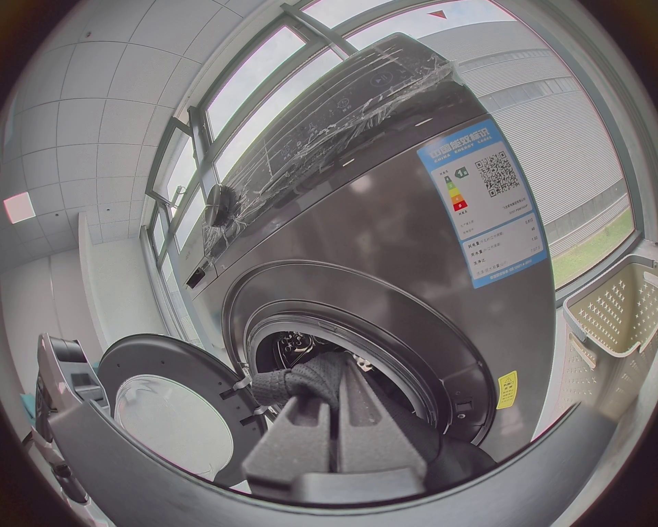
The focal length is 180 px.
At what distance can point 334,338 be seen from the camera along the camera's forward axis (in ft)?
0.591

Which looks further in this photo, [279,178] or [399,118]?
[279,178]

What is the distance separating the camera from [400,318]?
148 mm

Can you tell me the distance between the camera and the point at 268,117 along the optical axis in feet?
3.440

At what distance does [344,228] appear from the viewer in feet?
0.488

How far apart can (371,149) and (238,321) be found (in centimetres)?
31.4

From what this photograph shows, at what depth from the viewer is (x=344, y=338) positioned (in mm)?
176

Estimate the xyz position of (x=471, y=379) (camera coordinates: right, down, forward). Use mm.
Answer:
(137, 112, 122)

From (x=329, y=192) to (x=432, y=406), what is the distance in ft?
0.817

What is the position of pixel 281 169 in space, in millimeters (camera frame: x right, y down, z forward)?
(-45, -89, 155)

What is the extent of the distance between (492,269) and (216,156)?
6.565ft

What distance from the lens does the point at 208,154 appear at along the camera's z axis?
1.384m

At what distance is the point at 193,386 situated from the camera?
0.260 meters

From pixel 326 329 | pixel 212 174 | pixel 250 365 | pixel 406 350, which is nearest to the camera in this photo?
pixel 406 350

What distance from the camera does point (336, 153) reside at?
13.1 cm

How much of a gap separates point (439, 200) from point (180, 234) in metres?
2.977

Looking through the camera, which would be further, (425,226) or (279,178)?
(279,178)

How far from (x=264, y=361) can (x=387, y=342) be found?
0.855ft

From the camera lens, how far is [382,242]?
0.136m

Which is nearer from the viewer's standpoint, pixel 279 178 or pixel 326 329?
pixel 279 178

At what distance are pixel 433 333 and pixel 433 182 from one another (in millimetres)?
123

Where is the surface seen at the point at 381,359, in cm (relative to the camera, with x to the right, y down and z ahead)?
(5.4, 9.8, 16.3)

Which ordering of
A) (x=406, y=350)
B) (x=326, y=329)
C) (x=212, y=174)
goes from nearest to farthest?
1. (x=406, y=350)
2. (x=326, y=329)
3. (x=212, y=174)
